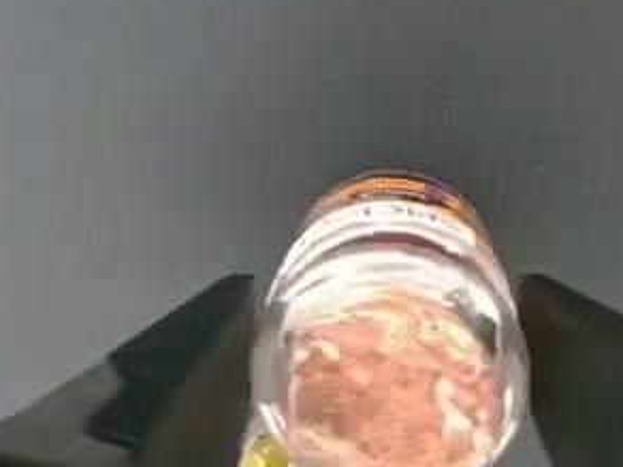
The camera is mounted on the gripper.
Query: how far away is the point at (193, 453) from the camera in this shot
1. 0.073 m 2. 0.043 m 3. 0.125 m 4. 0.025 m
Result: 1.
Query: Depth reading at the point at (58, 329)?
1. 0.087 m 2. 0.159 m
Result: 2.
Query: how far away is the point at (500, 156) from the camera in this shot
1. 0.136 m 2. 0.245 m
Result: 1.
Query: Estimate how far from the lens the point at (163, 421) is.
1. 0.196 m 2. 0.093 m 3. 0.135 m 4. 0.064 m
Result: 4.
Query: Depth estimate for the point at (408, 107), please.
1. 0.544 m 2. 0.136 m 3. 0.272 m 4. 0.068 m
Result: 2.
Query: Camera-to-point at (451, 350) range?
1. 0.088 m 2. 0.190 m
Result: 1.
